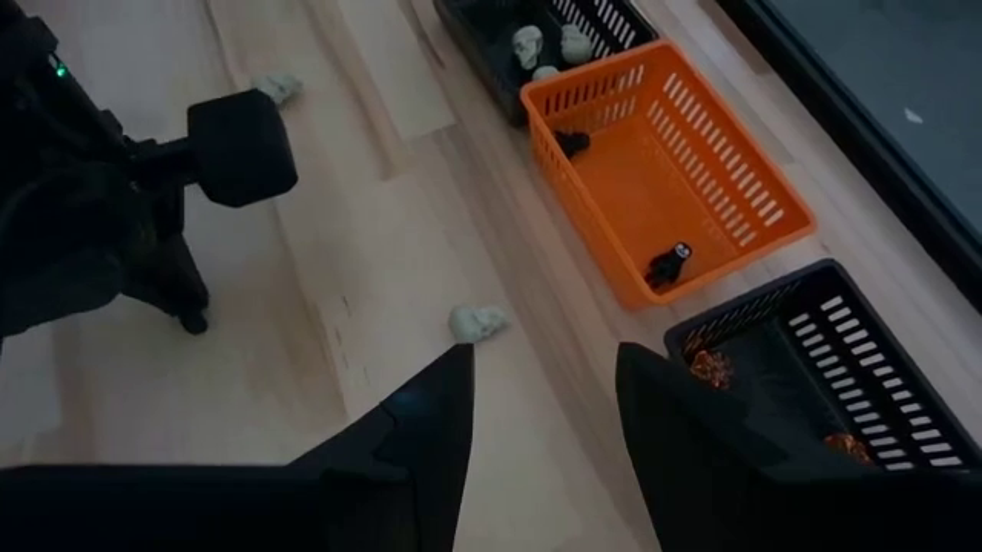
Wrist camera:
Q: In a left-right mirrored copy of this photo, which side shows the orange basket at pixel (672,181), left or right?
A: Left.
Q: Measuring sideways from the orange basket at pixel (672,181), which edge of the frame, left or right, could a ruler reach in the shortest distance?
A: Right.
